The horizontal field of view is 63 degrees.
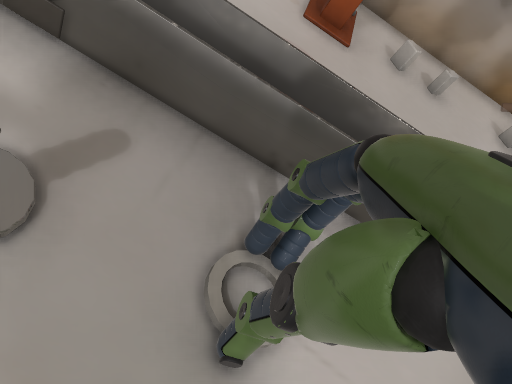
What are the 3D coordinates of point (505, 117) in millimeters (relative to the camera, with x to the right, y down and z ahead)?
(348, -104, 578)

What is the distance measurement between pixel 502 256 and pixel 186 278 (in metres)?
0.159

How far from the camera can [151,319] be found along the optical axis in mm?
182

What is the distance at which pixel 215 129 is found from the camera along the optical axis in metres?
0.265

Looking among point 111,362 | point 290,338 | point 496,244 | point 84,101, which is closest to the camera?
point 496,244

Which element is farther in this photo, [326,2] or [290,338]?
[326,2]

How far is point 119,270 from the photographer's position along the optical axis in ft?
0.614

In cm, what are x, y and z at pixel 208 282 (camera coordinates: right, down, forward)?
(-2.3, 4.4, 20.0)

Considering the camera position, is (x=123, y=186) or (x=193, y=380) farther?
(x=123, y=186)

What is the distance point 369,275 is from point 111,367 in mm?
125

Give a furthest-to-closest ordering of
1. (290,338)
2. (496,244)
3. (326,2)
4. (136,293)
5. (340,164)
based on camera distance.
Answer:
(326,2) > (290,338) > (136,293) > (340,164) > (496,244)

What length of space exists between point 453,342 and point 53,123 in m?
0.209

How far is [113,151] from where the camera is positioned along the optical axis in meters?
0.222

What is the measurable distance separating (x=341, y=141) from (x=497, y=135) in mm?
375

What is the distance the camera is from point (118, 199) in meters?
0.207

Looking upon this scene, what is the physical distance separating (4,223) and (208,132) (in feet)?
0.432

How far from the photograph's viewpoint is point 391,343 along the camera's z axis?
8.5cm

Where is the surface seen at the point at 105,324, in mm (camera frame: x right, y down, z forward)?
(-62, 55, 171)

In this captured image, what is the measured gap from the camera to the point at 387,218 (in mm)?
94

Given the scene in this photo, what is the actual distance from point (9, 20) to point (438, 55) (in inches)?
20.70

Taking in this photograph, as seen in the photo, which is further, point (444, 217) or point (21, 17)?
point (21, 17)

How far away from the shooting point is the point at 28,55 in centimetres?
23.1

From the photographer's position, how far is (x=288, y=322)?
12.1 cm
